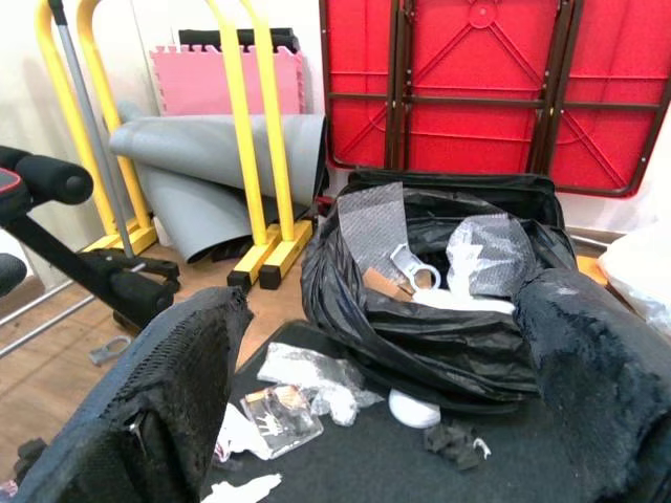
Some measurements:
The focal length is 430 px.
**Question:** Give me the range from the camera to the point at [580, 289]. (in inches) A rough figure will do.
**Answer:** 3 in

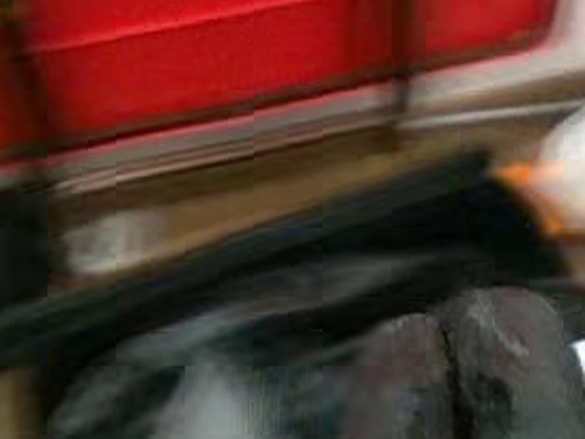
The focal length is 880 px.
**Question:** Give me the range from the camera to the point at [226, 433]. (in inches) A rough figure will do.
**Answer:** 26 in

